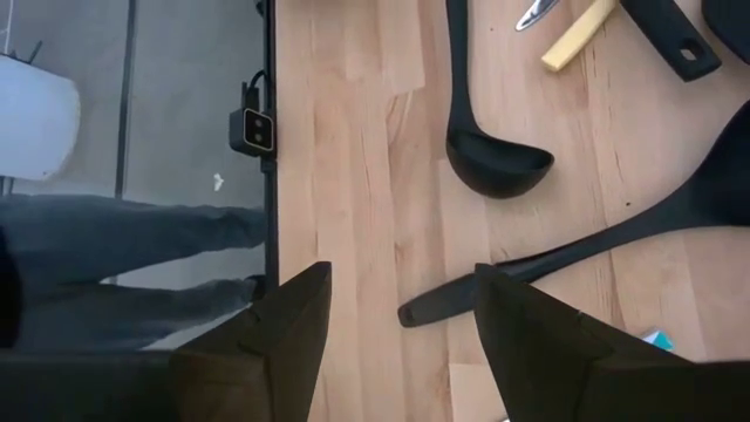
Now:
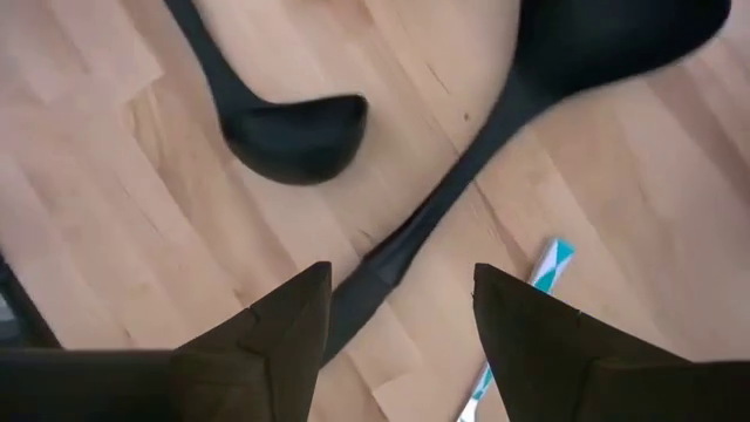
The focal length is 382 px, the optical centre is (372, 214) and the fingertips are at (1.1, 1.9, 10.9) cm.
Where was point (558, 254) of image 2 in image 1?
[655, 342]
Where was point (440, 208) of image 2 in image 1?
[569, 257]
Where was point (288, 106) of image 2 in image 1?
[496, 140]
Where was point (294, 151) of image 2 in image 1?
[489, 168]
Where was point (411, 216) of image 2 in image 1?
[544, 252]
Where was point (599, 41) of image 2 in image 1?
out of view
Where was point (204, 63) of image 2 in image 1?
[454, 91]
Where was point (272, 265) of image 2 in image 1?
[428, 239]
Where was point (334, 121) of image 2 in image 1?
[523, 162]
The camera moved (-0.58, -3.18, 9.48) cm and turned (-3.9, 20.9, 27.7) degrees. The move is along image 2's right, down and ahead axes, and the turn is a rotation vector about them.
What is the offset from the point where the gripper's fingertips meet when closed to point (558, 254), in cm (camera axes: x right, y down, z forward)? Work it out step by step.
Same point in image 1: (655, 342)
Lens distortion: small
Without the rotation = (655, 342) rotated by (3.9, -20.9, -27.7) degrees = (496, 205)
Disparity in x = 496 - 558 = -62 px
Pixels from centre = 496 - 372 = 124 px
Depth = (focal length * move right - pixels from centre * move ahead) / disparity = (382 * (-0.58) - 124 * 9.48) / (-62) = (-221.56 - 1175.52) / (-62) = -1397.08 / (-62) = 22.5 cm
Right of the camera = (x - centre x) * depth / focal length = (558 - 372) * 22.5 / 382 = 11.0 cm
Down from the camera = (y - centre y) * depth / focal length = (254 - 214) * 22.5 / 382 = 2.4 cm
Offset = (right, down, depth) - fingertips = (11.0, 2.4, 22.5) - (1.1, 1.9, 10.9) = (9.9, 0.5, 11.6) cm
Between the fingers? no
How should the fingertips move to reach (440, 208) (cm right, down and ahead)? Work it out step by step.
Same point in image 1: (569, 257)
Lens distortion: small
Without the rotation = (569, 257) rotated by (3.9, -20.9, -27.7) degrees = (411, 173)
Disparity in y = 173 - 208 = -35 px
Pixels from centre = 173 - 214 = -41 px
Depth = (focal length * move down - pixels from centre * move ahead) / disparity = (382 * (-3.18) - (-41) * 9.48) / (-35) = (-1214.76 - (-388.68)) / (-35) = -826.08 / (-35) = 23.6 cm
Right of the camera = (x - centre x) * depth / focal length = (440 - 372) * 23.6 / 382 = 4.2 cm
Down from the camera = (y - centre y) * depth / focal length = (208 - 214) * 23.6 / 382 = -0.4 cm
Offset = (right, down, depth) - fingertips = (4.2, -0.4, 23.6) - (1.1, 1.9, 10.9) = (3.1, -2.3, 12.7) cm
Between the fingers? no
